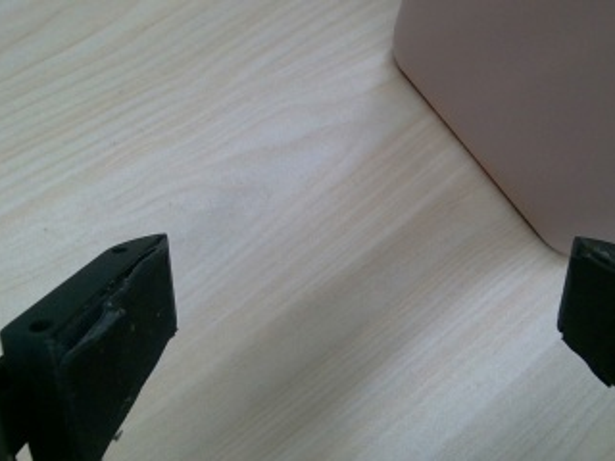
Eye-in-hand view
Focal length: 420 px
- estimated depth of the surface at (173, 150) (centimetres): 19.3
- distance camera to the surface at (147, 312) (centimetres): 8.2
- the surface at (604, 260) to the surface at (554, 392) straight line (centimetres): 11.9
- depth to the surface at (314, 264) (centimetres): 18.0
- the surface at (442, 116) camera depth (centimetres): 19.5
